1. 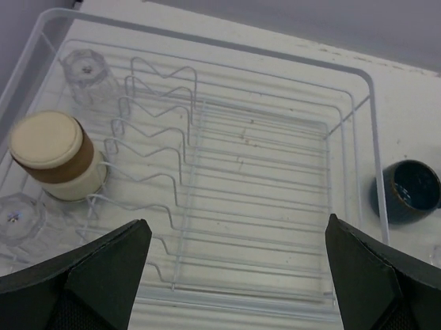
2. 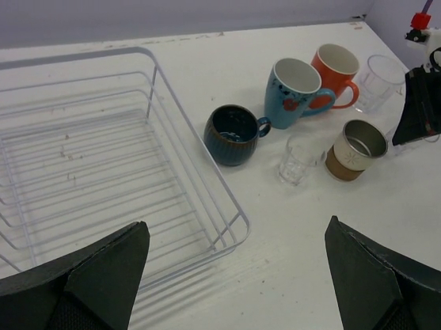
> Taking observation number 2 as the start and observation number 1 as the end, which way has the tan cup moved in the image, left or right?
Left
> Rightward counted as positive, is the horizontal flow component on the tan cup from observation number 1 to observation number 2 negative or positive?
Positive
